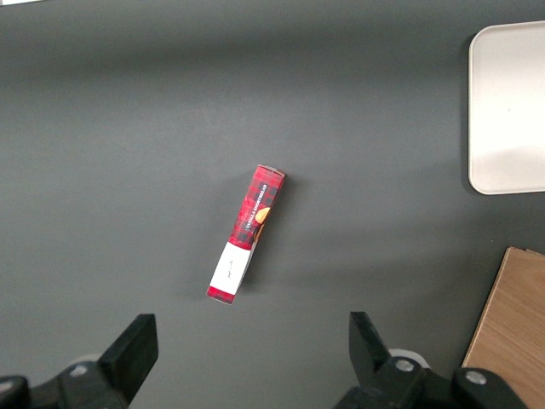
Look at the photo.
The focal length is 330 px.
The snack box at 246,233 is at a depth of 0.484 m.
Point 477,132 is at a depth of 0.530 m.
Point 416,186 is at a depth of 0.544 m.
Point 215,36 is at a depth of 0.525 m.
